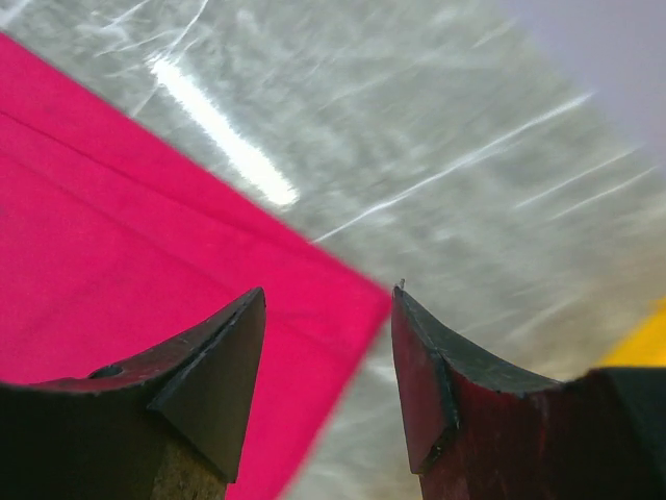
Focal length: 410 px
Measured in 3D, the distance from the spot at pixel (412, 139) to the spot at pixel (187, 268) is 169 mm.
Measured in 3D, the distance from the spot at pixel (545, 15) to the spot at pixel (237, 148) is 218 mm.
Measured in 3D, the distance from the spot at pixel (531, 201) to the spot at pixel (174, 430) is 256 mm.
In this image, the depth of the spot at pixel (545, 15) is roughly 263 mm.
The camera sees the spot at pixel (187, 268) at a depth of 265 mm.
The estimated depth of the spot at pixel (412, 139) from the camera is 268 mm.
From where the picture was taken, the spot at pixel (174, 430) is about 70 mm away.
